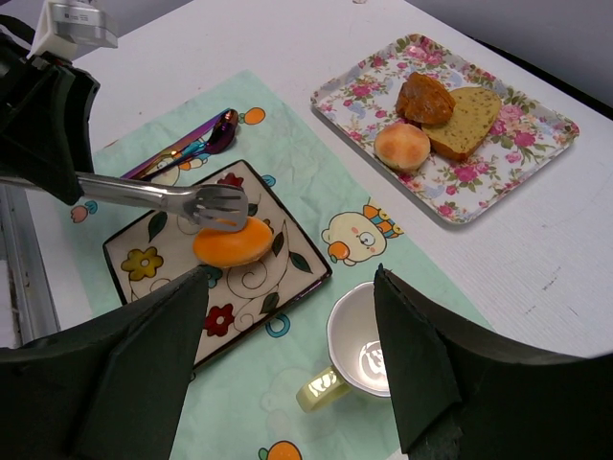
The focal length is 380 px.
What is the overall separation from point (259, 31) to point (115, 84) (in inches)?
10.73

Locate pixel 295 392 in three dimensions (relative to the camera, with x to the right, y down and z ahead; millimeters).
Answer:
(-11, 151, 362)

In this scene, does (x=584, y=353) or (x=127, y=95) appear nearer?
(x=584, y=353)

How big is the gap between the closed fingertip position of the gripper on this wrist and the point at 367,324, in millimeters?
180

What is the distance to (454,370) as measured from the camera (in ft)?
0.241

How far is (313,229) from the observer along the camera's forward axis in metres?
0.447

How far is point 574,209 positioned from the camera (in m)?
0.411

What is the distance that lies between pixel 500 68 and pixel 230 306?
0.493 m

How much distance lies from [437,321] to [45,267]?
539mm

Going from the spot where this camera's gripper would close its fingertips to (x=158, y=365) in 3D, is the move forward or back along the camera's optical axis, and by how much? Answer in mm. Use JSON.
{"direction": "back", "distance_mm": 52}

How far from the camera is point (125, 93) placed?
63.9 cm

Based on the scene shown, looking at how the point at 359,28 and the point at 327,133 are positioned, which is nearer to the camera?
the point at 327,133

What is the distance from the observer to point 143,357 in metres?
0.088

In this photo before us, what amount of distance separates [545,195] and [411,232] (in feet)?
0.521

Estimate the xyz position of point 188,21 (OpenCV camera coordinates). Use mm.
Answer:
(-232, -418, 726)

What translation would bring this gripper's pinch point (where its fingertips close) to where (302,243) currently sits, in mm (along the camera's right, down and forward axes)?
(1, -7, 275)

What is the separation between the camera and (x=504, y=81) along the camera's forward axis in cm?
51.5

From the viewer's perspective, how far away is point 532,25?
0.525 m

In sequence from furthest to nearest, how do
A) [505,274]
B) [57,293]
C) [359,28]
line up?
[359,28] → [57,293] → [505,274]

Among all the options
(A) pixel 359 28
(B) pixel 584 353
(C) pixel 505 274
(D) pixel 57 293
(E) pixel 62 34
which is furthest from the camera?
(A) pixel 359 28

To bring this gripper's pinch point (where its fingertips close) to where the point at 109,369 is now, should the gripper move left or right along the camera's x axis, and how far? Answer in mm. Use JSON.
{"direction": "left", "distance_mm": 32}

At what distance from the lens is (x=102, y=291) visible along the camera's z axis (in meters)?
0.450

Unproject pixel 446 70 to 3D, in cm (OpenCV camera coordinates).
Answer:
(20.3, -24.0, 54.0)

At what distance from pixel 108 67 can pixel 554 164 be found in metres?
0.742

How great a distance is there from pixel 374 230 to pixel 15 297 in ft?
1.484

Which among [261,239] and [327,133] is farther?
[327,133]

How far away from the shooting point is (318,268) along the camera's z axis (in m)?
0.405
